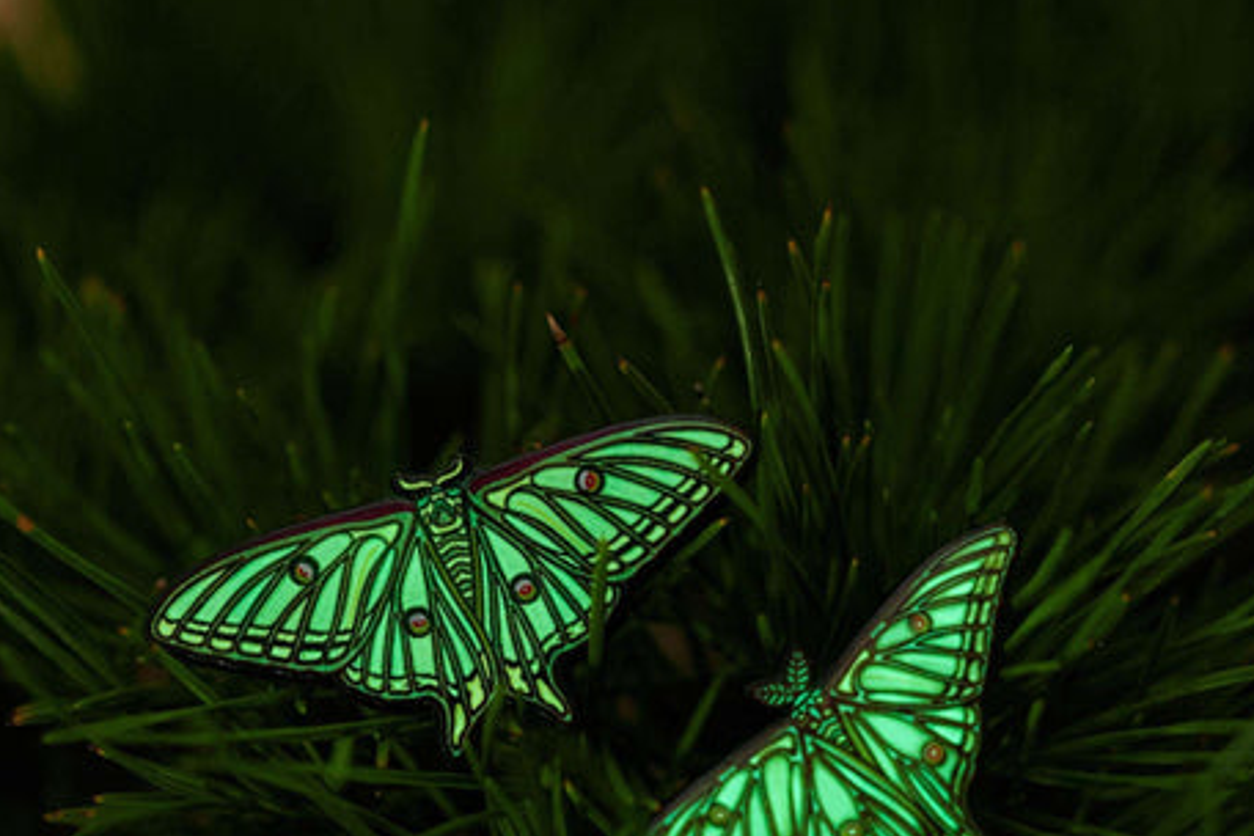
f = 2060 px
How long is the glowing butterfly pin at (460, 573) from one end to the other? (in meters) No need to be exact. 0.05m
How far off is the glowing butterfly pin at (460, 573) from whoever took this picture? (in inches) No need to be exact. 6in
